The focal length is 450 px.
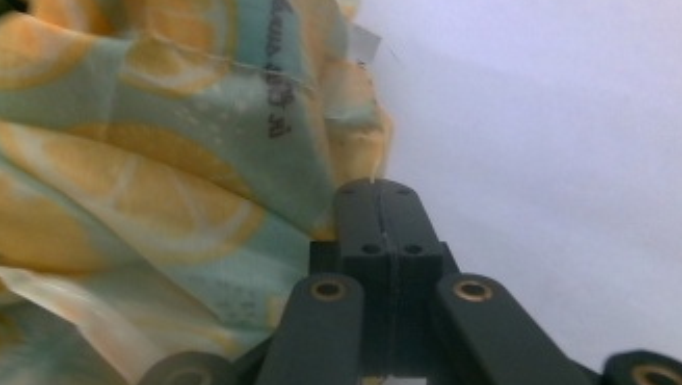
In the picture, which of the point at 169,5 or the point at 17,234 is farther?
the point at 169,5

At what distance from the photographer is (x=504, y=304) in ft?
0.226

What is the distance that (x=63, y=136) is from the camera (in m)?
0.097

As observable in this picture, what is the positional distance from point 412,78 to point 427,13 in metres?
0.059

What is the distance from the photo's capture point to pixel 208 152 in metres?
0.106

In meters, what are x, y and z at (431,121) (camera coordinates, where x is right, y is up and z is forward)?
(0.042, 0.033, 0.210)

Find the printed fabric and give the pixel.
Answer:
(152, 148)

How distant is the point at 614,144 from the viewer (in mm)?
192

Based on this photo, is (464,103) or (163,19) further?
(464,103)

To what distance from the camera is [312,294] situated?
7.1cm

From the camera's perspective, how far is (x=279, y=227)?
0.368ft

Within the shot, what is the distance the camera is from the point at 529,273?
0.160m

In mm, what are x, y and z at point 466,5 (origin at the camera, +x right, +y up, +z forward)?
(74, 110, 265)

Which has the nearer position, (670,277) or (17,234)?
(17,234)

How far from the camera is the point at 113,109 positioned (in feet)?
0.328

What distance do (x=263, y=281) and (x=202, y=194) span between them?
0.082 ft

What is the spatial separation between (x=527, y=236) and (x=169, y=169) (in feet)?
0.422

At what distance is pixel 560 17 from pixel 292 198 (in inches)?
8.38
